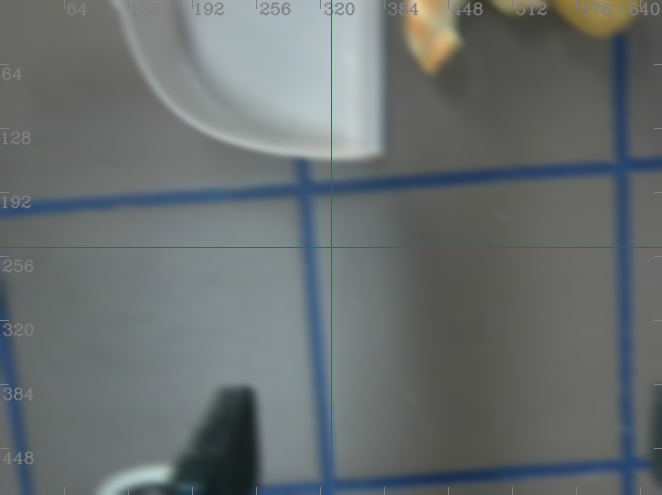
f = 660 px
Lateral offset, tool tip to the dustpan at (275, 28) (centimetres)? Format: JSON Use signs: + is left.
{"left_cm": 11.4}
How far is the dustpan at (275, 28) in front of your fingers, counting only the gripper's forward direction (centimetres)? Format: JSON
{"result_cm": 34.8}
